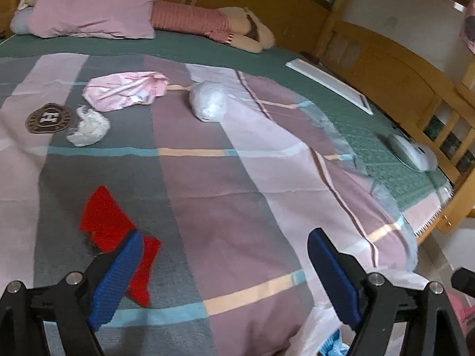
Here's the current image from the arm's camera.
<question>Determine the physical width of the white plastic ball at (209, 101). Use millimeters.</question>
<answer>65 mm.</answer>
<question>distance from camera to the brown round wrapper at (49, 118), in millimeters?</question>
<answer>277 mm.</answer>
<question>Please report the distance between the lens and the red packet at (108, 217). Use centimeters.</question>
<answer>16.8 cm.</answer>
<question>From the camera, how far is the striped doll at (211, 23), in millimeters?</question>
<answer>948 mm.</answer>
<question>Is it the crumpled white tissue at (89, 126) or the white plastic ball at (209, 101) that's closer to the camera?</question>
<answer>The crumpled white tissue.</answer>
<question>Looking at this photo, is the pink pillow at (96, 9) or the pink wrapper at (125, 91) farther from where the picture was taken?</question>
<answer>The pink pillow.</answer>
